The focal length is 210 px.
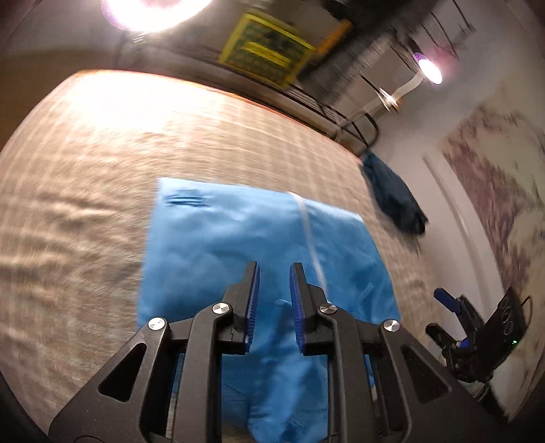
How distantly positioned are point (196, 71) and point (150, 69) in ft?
0.92

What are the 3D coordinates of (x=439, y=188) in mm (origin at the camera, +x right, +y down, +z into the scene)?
(1069, -174, 1036)

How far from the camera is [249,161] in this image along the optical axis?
1.132ft

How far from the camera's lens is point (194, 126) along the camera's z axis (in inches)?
12.62

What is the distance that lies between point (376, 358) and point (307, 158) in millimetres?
434

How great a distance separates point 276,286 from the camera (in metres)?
0.19

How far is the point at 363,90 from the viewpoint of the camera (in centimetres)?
134.1

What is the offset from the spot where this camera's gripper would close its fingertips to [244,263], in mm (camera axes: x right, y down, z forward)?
(-27, 10, 62)

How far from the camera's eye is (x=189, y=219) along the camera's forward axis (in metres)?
0.19

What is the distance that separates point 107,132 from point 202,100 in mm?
216

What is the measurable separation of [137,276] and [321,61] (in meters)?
1.04

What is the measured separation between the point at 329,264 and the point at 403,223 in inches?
17.96

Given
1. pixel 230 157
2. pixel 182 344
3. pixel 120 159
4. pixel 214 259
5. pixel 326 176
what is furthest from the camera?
pixel 326 176

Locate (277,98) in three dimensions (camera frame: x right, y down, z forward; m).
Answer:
(0.025, -0.795, 1.265)

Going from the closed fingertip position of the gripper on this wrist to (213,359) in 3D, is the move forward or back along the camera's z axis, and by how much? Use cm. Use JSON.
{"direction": "back", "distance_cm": 7.8}

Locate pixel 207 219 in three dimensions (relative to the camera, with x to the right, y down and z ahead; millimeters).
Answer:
(-65, 4, 202)

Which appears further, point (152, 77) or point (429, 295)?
point (429, 295)

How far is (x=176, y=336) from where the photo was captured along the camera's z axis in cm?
6.5

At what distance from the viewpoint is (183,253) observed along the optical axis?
17.0cm

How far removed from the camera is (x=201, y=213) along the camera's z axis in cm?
20.3

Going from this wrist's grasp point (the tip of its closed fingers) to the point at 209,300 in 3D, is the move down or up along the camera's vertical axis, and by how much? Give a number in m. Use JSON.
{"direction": "down", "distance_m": 0.035}

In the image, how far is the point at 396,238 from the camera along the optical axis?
0.54 meters

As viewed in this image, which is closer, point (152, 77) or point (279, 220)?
point (279, 220)

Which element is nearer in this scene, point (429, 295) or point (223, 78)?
point (429, 295)

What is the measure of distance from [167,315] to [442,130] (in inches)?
67.20

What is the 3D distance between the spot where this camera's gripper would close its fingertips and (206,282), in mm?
70

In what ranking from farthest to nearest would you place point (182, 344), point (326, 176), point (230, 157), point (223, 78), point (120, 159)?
point (223, 78) → point (326, 176) → point (230, 157) → point (120, 159) → point (182, 344)
